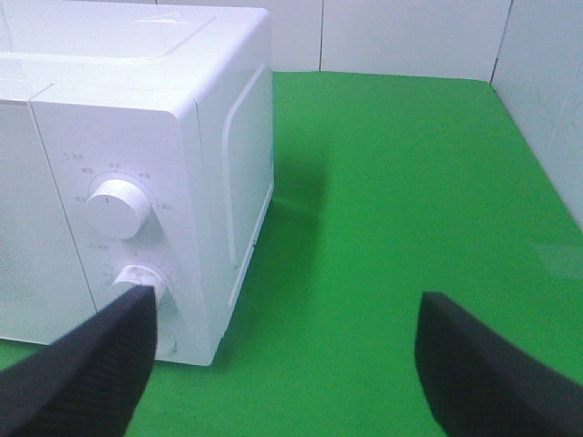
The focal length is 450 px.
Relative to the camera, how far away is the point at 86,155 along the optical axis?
11.43 inches

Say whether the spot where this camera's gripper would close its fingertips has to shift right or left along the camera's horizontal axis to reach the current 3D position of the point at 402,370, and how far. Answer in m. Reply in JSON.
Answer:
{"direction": "right", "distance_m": 0.092}

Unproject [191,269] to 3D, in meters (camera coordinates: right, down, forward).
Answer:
(-0.074, 0.051, 0.339)

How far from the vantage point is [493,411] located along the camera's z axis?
3.58 inches

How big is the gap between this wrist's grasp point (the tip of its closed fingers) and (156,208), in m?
0.219

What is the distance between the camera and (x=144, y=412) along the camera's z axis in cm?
10.3

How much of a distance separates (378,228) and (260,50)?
252 millimetres

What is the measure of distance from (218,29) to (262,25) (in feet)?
0.240

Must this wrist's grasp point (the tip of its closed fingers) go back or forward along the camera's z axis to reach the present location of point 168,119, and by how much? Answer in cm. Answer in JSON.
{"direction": "forward", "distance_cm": 15.7}

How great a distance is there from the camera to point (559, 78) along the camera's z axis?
64.6 cm

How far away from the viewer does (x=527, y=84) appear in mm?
752

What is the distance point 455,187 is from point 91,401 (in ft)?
1.994

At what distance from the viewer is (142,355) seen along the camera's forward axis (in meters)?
0.103

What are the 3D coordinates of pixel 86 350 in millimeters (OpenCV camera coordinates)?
(-39, 28, 87)

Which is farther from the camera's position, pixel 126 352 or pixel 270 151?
pixel 270 151

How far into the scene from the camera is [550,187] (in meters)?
0.623

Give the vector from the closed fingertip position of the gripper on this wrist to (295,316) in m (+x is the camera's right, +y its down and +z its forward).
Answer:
(-0.001, 0.076, 0.338)

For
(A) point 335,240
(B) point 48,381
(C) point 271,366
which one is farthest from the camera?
(A) point 335,240

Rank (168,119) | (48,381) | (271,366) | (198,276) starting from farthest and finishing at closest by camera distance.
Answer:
(271,366) > (198,276) > (168,119) > (48,381)

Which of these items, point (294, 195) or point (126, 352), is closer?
point (126, 352)

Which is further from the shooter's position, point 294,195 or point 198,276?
point 294,195

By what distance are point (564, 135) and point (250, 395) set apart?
0.534 metres

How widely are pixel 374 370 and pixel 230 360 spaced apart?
12.9 cm

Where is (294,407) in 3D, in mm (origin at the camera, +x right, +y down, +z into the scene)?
(3, 169, 376)

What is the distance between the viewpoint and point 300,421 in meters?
0.367

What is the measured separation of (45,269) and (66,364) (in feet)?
1.031

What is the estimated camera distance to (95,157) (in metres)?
0.290
